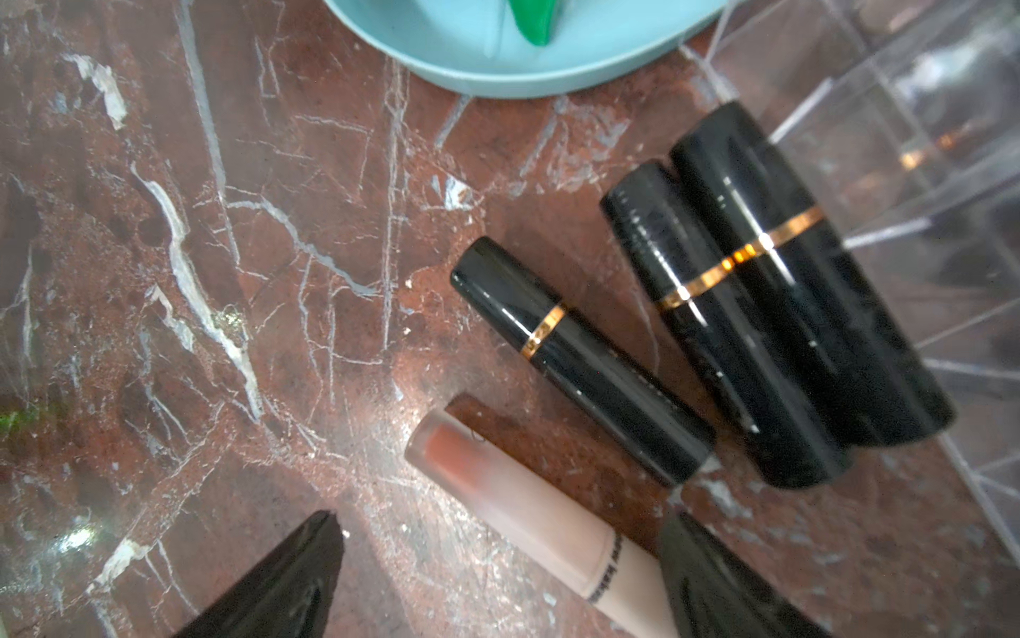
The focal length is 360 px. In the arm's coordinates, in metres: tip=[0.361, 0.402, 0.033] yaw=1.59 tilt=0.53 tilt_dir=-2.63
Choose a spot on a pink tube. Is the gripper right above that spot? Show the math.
Pink tube: pixel (524, 509)
Spot straight below the gripper: (505, 516)
Gap right in the image ≈ 0.005 m
Gap up in the image ≈ 0.002 m
Image right, in the arm's axes = (cos(yaw), sin(yaw)) = (cos(1.59), sin(1.59)) = (-0.019, 1.000)
Image up, in the arm's axes = (-sin(yaw), cos(yaw)) = (-1.000, -0.019)
Move = gap right × image right + gap up × image up = 0.005 × (-0.019, 1.000) + 0.002 × (-1.000, -0.019) = (-0.002, 0.005) m
Target = tip + move = (0.361, 0.402) + (-0.002, 0.005) = (0.359, 0.407) m
Distance to move = √((-0.002)² + 0.005²) = 0.005 m
Lined up (within 0.02 m)? 0.005 < 0.02, so yes
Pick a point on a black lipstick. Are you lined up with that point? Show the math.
Black lipstick: pixel (580, 360)
Spot straight below the gripper: (505, 516)
Gap right in the image ≈ 0.021 m
Gap up in the image ≈ 0.041 m
Image right, in the arm's axes = (cos(yaw), sin(yaw)) = (cos(1.59), sin(1.59)) = (-0.019, 1.000)
Image up, in the arm's axes = (-sin(yaw), cos(yaw)) = (-1.000, -0.019)
Move = gap right × image right + gap up × image up = 0.021 × (-0.019, 1.000) + 0.041 × (-1.000, -0.019) = (-0.041, 0.020) m
Target = tip + move = (0.361, 0.402) + (-0.041, 0.020) = (0.320, 0.422) m
Distance to move = √((-0.041)² + 0.020²) = 0.046 m
Lined up (within 0.02 m)? 0.046 ≥ 0.02, so no
